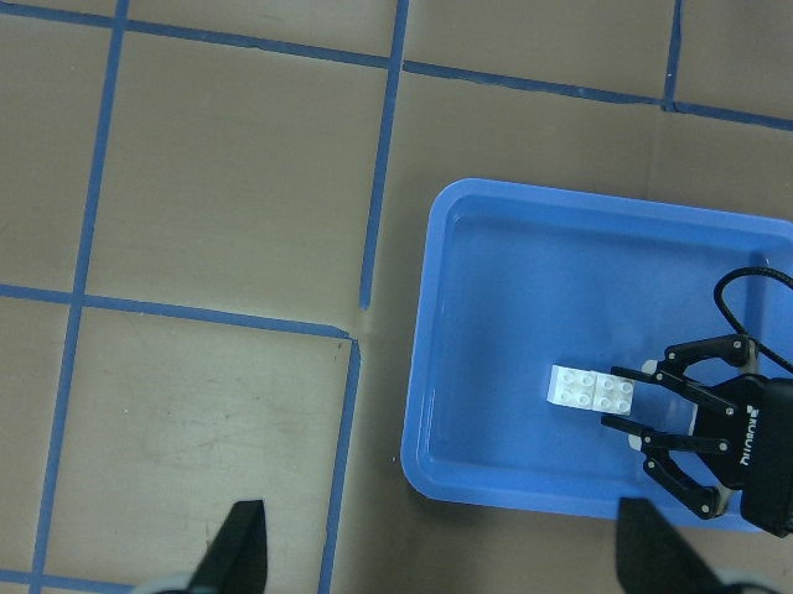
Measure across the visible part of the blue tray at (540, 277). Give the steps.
True span ≈ 24.2 cm
Edges: (577, 514), (616, 198)
Span in the image = sqrt((616 - 577)^2 + (514 - 198)^2) = 318 px
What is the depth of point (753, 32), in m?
0.491
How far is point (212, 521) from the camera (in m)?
0.473
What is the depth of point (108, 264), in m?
0.475
